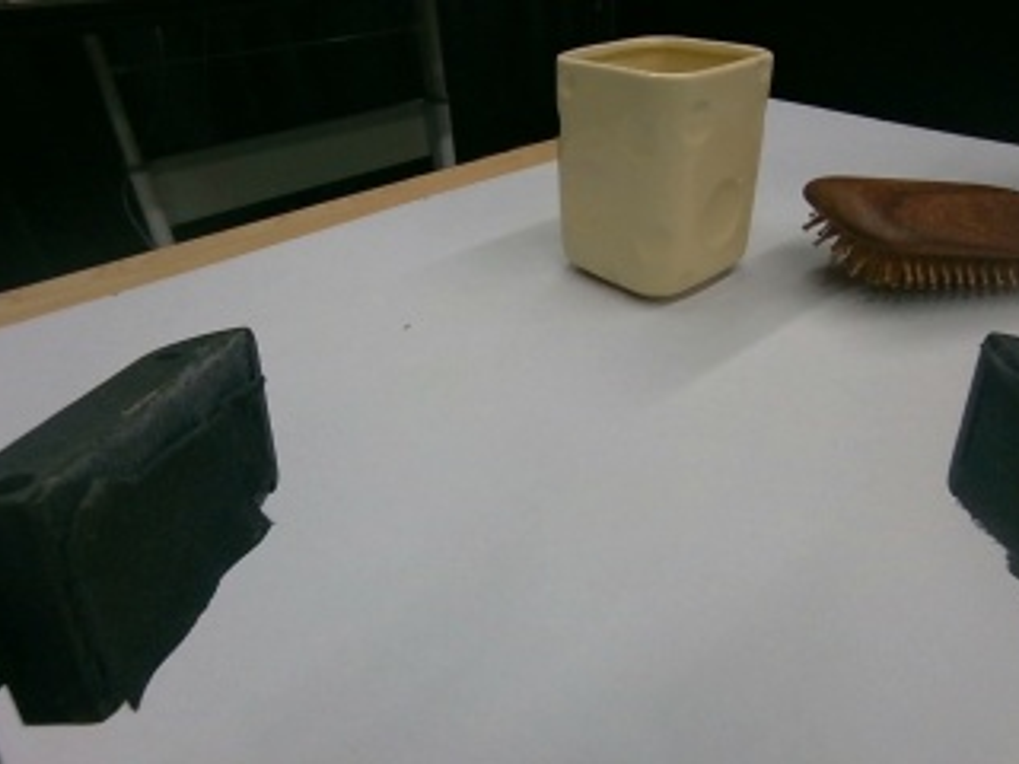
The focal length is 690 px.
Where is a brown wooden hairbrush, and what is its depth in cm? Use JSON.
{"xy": [940, 218], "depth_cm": 32.7}
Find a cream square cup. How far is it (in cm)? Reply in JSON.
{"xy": [663, 157], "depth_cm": 30.2}
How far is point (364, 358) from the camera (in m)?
0.32
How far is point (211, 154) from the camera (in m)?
1.53
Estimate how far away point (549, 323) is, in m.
0.34
